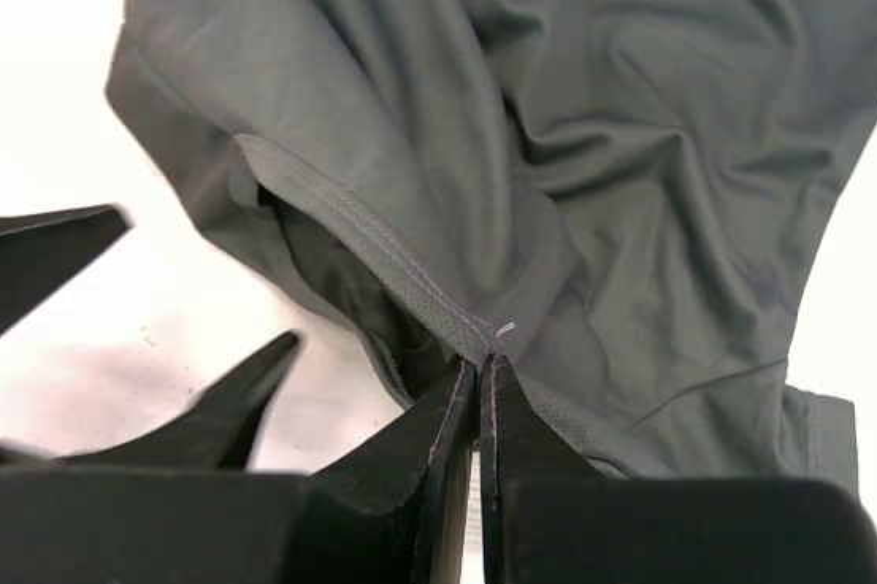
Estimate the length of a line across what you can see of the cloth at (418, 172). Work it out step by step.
Actual size ~ 32.3 cm
Edges: (153, 158), (836, 195)
Apparent size = sqrt((836 - 153)**2 + (195 - 158)**2) = 684 px
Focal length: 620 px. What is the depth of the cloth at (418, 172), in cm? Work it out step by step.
Depth = focal length * actual size / apparent size = 620 * 32.3 / 684 = 29.3 cm
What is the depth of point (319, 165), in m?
0.211
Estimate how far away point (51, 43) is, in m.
0.324
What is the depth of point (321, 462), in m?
0.298
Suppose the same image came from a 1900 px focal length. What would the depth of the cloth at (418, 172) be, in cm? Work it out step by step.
Depth = focal length * actual size / apparent size = 1900 * 32.3 / 684 = 89.7 cm
